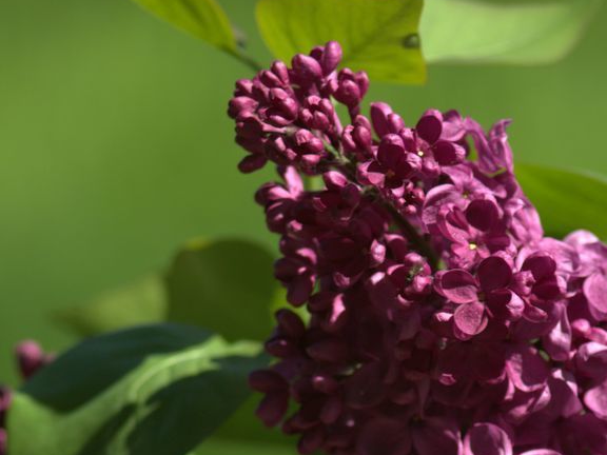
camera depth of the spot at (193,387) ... 411 millimeters
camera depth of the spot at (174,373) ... 421 millimeters
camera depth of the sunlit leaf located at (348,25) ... 387 millimeters
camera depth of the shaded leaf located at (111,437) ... 412 millimeters
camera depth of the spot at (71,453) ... 414 millimeters
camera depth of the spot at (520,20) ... 461 millimeters
